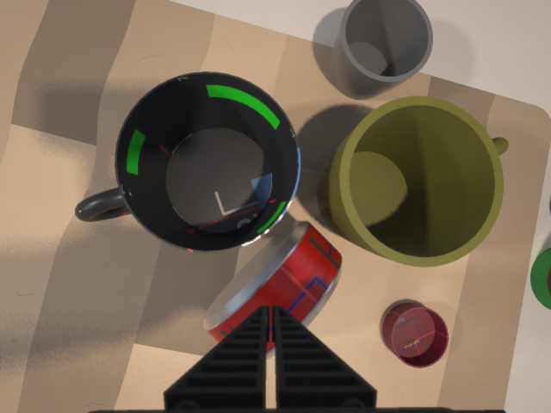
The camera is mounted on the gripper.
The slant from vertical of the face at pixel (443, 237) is 4 degrees.
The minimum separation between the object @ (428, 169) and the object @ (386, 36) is 2.4 cm.
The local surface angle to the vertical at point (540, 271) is 0 degrees.
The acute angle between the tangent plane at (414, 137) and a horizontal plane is 85 degrees.
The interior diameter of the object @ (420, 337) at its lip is 3.9 cm.
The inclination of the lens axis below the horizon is 84 degrees.
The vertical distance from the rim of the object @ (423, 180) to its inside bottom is 7.9 cm.
